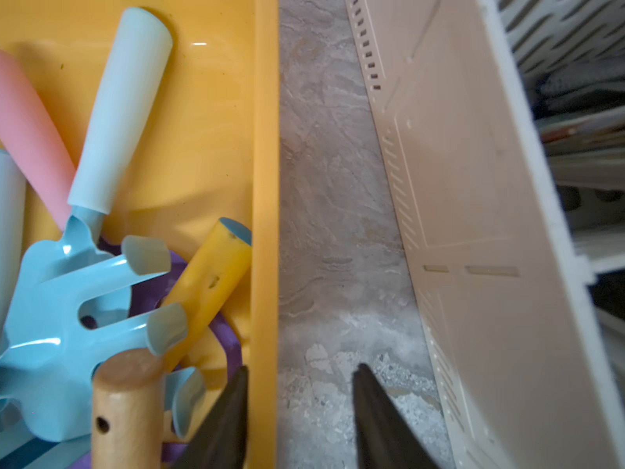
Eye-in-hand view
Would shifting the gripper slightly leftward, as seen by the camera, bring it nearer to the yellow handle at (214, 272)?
yes
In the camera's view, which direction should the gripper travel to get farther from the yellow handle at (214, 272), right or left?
right
